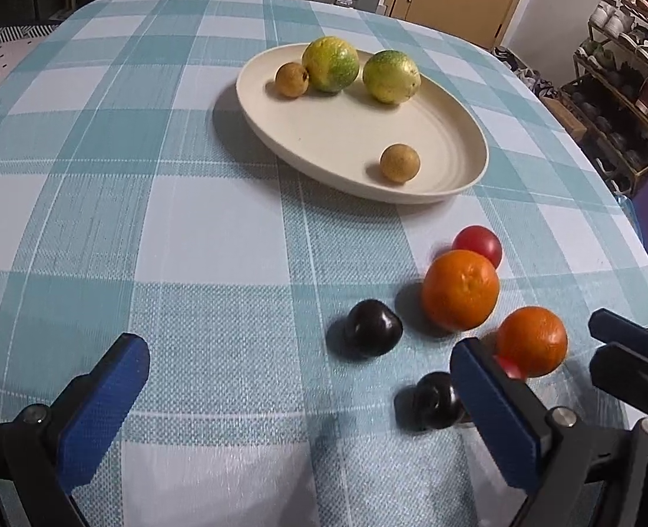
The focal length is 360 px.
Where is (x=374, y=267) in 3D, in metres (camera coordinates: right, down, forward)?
(0.028, 0.003, 0.197)

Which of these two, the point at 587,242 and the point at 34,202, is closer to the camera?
the point at 34,202

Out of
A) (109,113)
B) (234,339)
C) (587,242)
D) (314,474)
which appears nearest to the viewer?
(314,474)

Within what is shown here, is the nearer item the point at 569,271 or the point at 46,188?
the point at 46,188

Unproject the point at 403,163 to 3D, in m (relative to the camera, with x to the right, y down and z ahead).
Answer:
(0.050, -0.062, 0.218)

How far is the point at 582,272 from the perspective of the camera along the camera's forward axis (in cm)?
24.6

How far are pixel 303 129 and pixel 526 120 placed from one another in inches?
12.56

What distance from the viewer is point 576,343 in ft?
0.666

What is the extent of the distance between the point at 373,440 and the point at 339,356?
42 mm

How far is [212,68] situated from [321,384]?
0.275 metres

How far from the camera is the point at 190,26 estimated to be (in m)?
0.323

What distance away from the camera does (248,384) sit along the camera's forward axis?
0.479ft

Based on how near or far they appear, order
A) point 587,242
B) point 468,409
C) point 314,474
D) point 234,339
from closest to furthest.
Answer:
point 468,409 → point 314,474 → point 234,339 → point 587,242

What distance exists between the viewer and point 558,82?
1.661 metres

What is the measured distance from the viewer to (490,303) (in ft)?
0.544

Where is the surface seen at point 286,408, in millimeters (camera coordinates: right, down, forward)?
(-15, 62, 144)

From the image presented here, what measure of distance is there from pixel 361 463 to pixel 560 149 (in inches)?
16.84

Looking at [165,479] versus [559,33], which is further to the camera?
[559,33]

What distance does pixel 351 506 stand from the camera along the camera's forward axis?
126 millimetres

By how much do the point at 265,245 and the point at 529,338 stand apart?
145mm

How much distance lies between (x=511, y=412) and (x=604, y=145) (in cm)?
179.5

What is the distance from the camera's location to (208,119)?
23.4 centimetres

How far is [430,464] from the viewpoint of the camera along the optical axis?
143 mm
